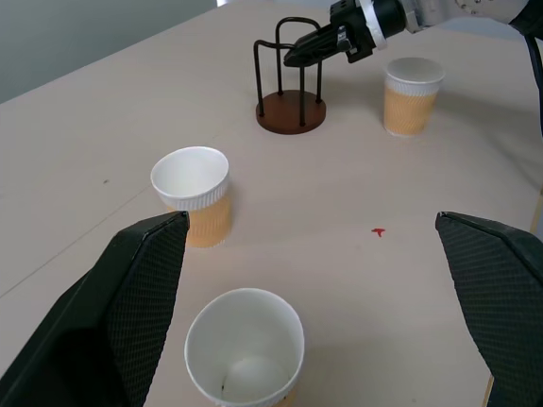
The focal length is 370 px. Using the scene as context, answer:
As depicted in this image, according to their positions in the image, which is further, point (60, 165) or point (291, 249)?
point (60, 165)

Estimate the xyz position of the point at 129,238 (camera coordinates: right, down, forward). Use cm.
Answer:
(-2.9, 0.7, 7.7)

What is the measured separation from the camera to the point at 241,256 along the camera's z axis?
0.37 meters

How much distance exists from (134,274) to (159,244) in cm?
1.3

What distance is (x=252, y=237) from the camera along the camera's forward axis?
0.39 m

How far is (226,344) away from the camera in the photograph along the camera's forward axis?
10.32 inches

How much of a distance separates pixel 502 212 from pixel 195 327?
12.97 inches

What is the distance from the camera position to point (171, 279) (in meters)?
0.09

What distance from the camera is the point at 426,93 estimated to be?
1.400 ft

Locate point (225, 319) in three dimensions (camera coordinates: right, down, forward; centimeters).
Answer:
(-3.0, 7.7, 24.6)

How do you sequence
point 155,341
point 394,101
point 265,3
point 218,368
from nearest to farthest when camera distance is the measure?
point 155,341, point 218,368, point 394,101, point 265,3

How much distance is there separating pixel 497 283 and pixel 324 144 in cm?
42.3

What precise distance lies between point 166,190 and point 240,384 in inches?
6.98

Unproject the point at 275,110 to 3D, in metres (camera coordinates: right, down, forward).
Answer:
(0.006, -0.137, 0.543)

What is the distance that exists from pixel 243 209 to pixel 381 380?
8.60 inches

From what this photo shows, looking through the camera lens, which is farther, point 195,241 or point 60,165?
point 60,165

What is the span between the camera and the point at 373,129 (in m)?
0.50

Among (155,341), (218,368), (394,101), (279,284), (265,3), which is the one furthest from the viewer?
(265,3)

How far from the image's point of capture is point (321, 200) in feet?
1.36

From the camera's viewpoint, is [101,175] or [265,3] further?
[265,3]

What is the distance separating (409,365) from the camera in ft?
0.94

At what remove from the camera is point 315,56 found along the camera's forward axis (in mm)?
428

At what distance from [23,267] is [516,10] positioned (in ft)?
1.78
